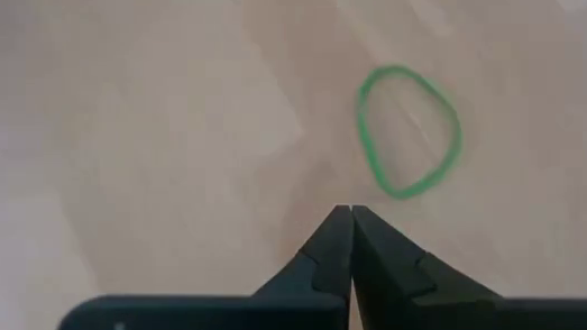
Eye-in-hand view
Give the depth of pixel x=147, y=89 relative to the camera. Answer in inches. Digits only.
8.6
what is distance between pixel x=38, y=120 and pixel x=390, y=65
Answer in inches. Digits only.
8.3
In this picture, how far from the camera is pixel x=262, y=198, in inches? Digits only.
7.6
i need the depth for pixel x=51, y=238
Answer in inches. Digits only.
8.3
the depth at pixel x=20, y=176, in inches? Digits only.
8.8
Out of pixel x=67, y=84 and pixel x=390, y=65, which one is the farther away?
pixel x=67, y=84
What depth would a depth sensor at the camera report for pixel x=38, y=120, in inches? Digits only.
9.0
